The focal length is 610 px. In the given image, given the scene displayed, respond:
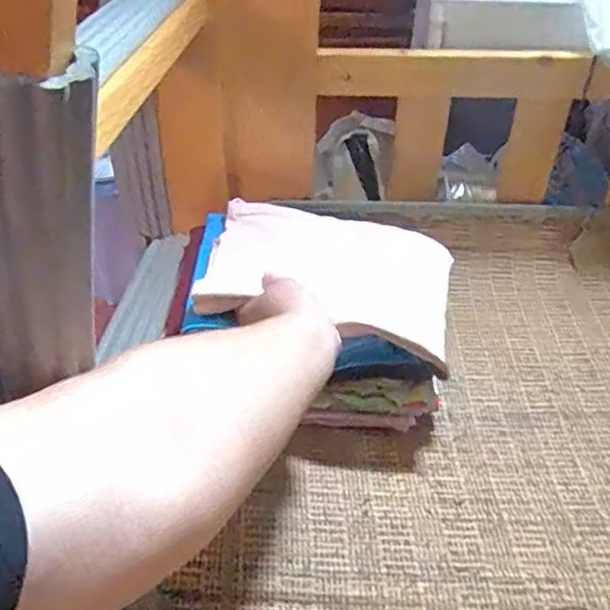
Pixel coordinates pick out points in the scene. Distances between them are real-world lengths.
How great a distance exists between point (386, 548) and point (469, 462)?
4.76 inches

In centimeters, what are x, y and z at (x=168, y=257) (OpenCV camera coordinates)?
(-15.5, -5.4, 69.8)

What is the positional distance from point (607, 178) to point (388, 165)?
260mm

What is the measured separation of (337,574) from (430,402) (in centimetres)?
17.6

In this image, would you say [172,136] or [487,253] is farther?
[487,253]

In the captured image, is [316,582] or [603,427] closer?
[316,582]

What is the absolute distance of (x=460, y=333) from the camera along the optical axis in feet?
2.270

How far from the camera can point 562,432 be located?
589mm

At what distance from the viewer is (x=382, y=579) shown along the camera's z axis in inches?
18.65

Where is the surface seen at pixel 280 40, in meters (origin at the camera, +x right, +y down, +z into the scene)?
(-0.025, -0.269, 0.624)

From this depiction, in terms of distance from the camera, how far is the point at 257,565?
0.467 metres

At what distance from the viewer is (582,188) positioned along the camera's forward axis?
0.738m

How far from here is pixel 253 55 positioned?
2.051 feet

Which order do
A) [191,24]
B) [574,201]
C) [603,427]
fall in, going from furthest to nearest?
[574,201] > [603,427] > [191,24]

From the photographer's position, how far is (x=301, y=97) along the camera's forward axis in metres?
0.694

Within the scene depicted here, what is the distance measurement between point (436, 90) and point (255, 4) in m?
0.219

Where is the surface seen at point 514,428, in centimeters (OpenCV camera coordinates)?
(20.3, 11.9, 59.4)

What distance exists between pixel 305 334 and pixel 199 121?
353mm

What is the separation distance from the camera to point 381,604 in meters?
0.460

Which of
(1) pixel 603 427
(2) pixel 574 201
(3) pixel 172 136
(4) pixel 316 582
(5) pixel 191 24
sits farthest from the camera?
(2) pixel 574 201

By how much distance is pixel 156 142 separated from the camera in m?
0.673
